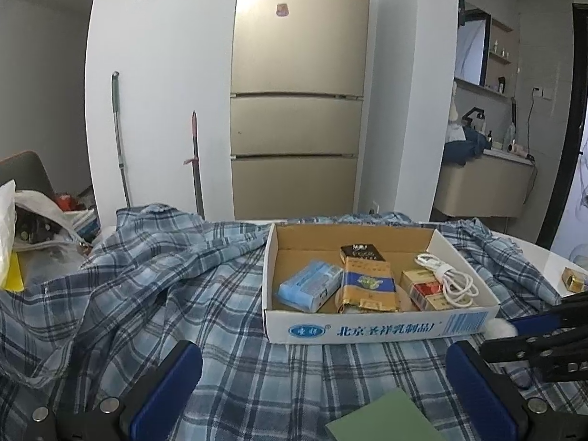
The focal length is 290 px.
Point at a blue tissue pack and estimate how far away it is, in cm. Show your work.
Pixel: (308, 286)
Edges: (297, 272), (326, 300)
Size in the image = √((326 - 297)² + (300 - 272)²) = 40 px
Physical size ≈ 4.4 cm
Distance from the camera = focal length · physical size / size in the image = 290 · 4.4 / 40 = 31.9 cm
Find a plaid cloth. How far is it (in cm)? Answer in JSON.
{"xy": [134, 298], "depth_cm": 25.7}
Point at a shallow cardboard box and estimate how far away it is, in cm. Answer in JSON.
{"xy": [373, 329], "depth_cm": 25.5}
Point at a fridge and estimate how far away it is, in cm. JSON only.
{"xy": [299, 79], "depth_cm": 96.0}
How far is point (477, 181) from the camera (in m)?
1.442
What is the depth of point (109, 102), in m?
1.127
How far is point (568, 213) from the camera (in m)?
1.469
